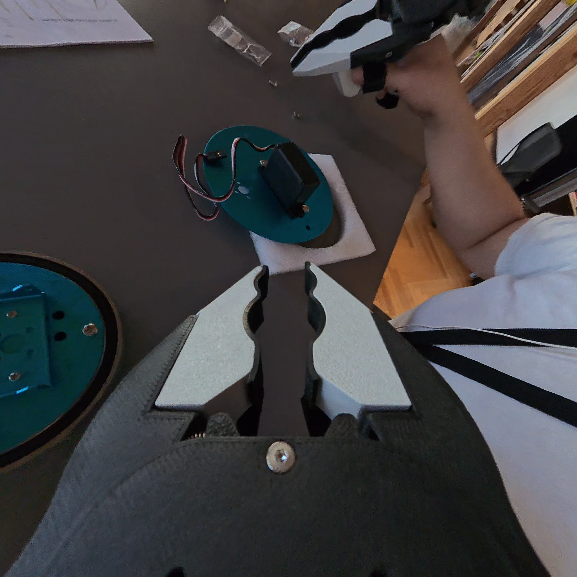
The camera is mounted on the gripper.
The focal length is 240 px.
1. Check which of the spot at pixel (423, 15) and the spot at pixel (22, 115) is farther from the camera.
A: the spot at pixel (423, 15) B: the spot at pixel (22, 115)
A
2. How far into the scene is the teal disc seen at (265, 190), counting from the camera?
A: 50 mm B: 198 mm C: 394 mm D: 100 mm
B
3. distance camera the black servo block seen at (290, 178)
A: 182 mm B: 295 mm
A
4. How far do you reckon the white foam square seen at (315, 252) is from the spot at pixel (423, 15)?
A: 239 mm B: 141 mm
A
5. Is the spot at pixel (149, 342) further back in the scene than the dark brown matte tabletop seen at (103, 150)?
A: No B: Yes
A
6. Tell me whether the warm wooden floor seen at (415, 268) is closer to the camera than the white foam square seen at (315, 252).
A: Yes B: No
B
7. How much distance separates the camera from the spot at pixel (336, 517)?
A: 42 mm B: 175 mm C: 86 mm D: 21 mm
A
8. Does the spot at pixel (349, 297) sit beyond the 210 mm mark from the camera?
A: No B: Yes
A
